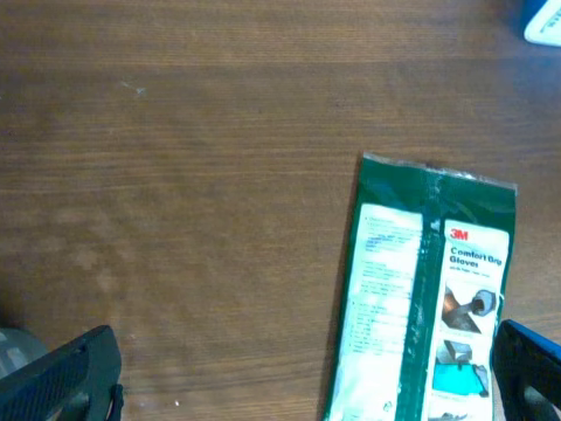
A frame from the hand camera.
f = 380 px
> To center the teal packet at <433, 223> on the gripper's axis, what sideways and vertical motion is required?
Right: 10.4 cm, down: 7.6 cm
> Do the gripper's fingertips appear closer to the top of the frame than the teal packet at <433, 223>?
No
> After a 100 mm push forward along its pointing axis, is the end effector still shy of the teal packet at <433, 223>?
Yes
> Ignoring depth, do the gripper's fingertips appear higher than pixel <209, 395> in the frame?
Yes
